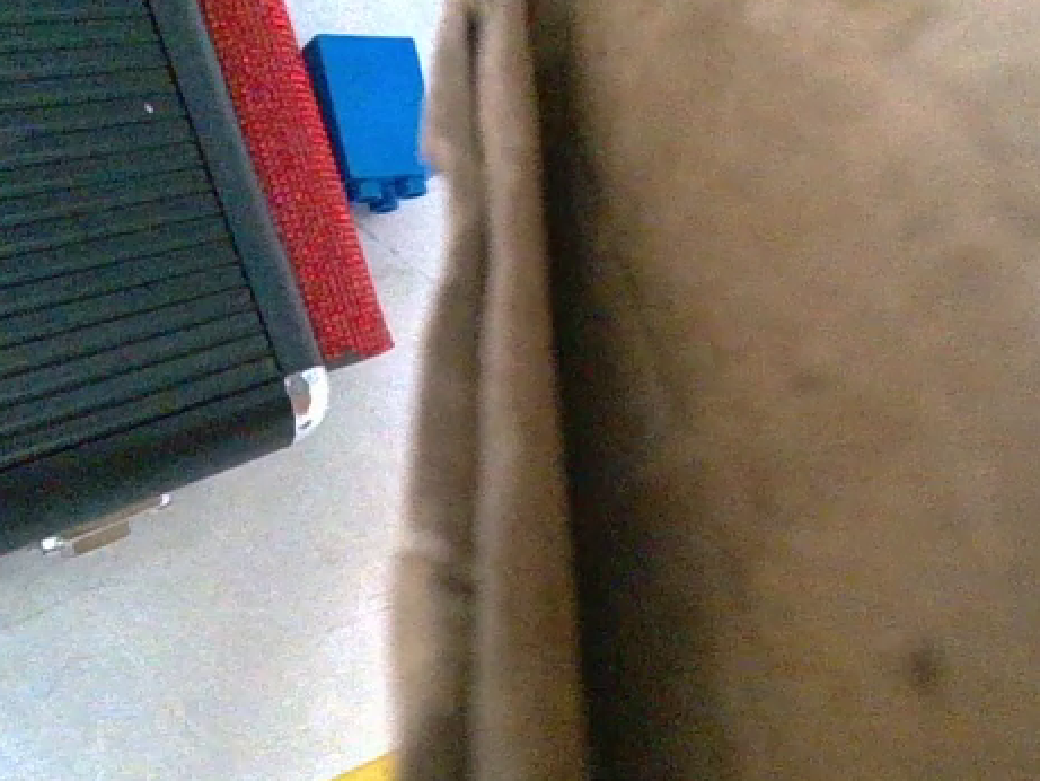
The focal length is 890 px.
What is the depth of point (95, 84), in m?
0.16
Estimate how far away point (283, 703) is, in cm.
24.9
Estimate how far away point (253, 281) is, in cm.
18.2
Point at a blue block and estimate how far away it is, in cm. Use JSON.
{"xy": [368, 86], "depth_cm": 24.0}
